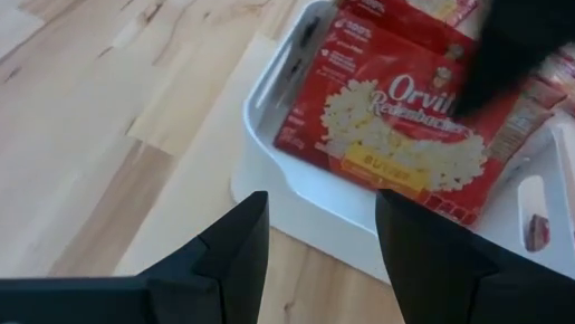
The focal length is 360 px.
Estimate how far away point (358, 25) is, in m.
0.237
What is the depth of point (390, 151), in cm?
26.1
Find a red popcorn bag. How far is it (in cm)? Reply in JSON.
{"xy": [369, 127], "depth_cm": 25.8}
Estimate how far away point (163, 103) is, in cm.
28.2
